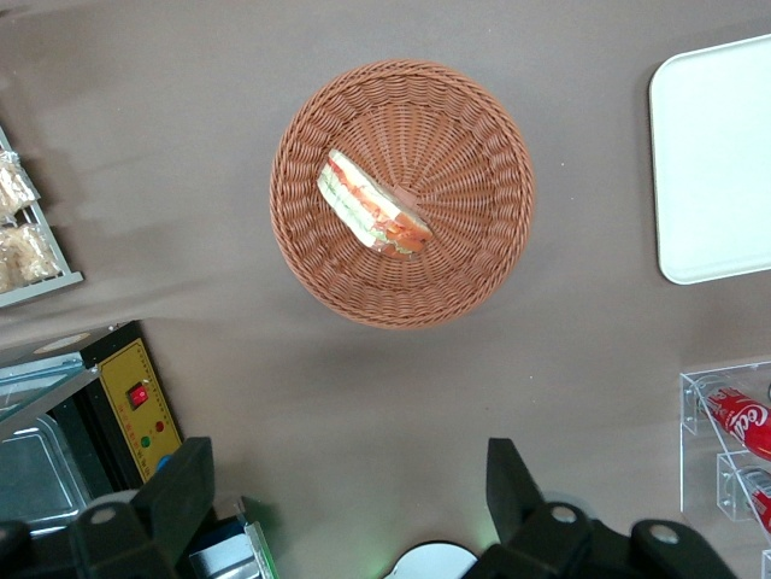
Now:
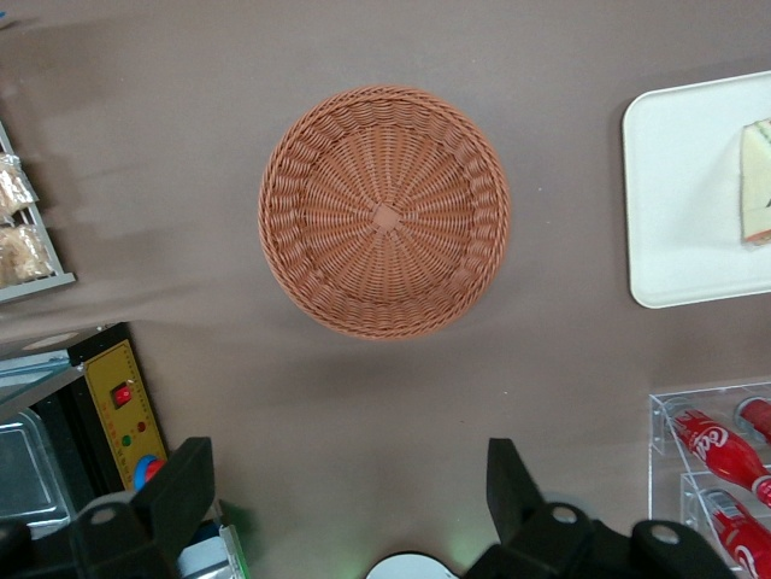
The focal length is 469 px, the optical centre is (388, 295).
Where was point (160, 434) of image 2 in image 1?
[179, 434]
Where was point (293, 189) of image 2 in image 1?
[304, 175]
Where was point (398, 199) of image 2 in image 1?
[414, 181]
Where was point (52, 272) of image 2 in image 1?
[59, 271]
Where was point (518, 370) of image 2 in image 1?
[544, 354]
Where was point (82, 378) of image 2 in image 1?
[97, 380]
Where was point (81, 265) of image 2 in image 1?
[88, 264]
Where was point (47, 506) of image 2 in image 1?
[69, 510]
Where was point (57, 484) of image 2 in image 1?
[77, 488]
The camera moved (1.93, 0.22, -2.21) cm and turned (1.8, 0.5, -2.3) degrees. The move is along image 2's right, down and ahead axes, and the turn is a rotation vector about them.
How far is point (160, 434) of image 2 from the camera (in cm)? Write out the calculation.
Same point in image 1: (179, 434)
Lens distortion: small
With the camera's turn undone = (179, 434) rotated by (-1.8, -0.5, 2.3) degrees = (166, 442)
Shift in y = 442 - 434 = 8 px, too small to triangulate
Depth ≈ 67.5 cm
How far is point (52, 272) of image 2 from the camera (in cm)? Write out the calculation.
Same point in image 1: (59, 271)
Lens distortion: small
With the camera's turn undone = (59, 271) rotated by (-1.8, -0.5, 2.3) degrees = (54, 272)
Shift in x = 54 - 52 = 2 px, too small to triangulate
Depth ≈ 61.1 cm
